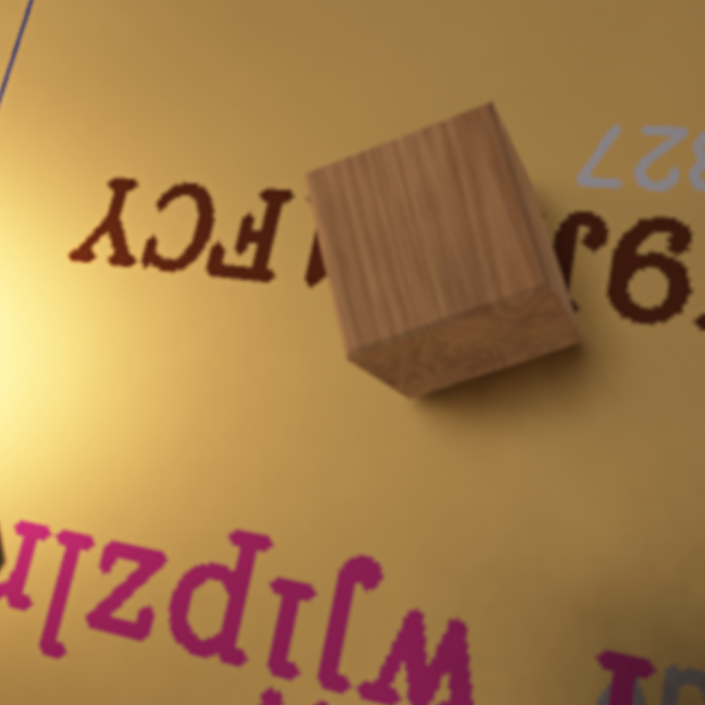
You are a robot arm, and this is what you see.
The camera depth at the block at [440, 255] is 17.5 cm.
The camera depth at point [621, 249] is 20.4 cm.
The camera depth at point [260, 512] is 21.9 cm.
